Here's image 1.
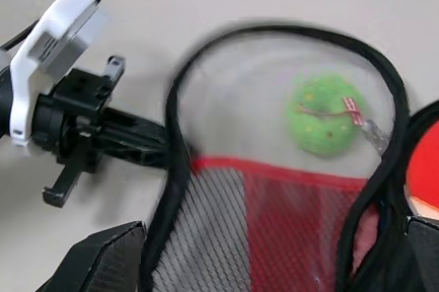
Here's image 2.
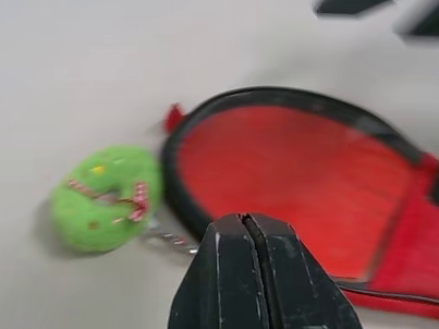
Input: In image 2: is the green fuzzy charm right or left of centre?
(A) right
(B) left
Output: B
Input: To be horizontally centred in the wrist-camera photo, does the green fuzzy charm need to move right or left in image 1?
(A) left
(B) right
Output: A
